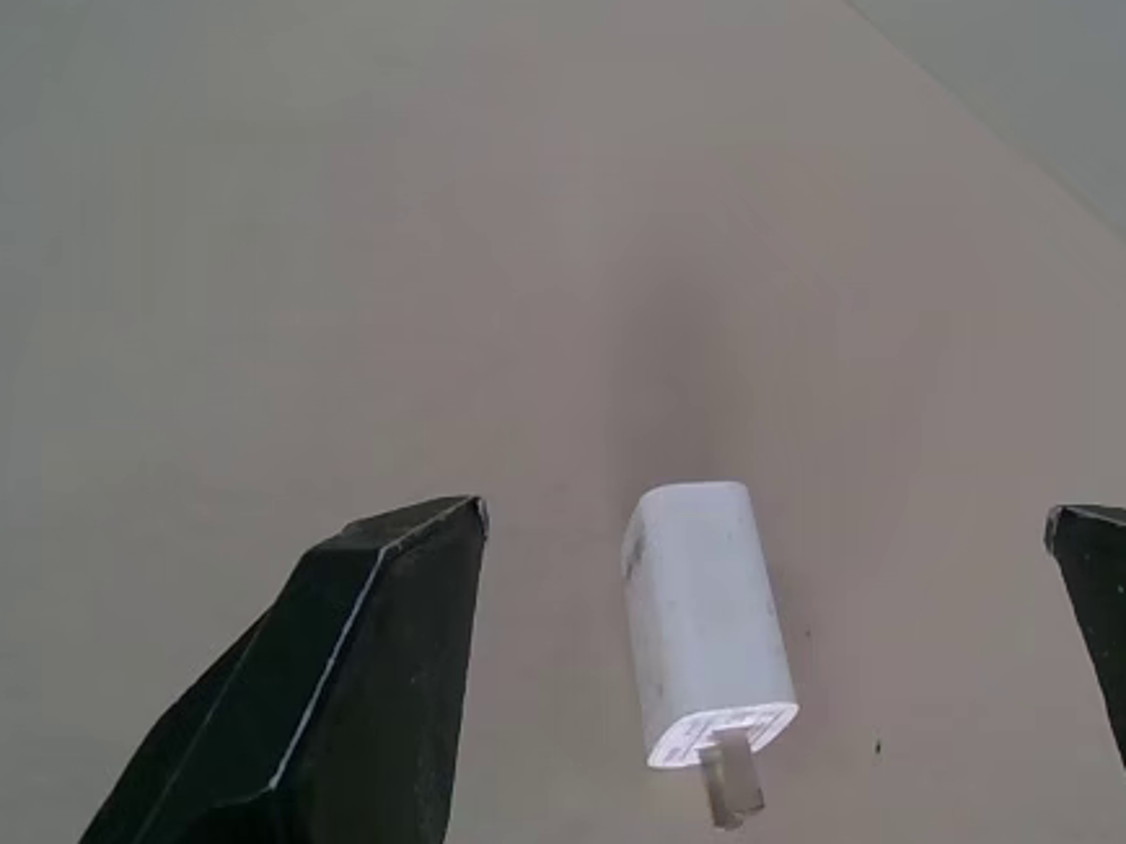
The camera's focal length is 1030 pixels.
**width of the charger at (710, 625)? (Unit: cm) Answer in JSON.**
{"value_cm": 2.9}

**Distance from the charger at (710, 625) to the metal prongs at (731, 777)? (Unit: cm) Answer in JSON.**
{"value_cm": 3.1}

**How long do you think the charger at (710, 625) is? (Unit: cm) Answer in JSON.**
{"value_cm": 6.6}

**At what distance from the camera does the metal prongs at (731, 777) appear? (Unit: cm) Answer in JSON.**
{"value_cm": 19.5}

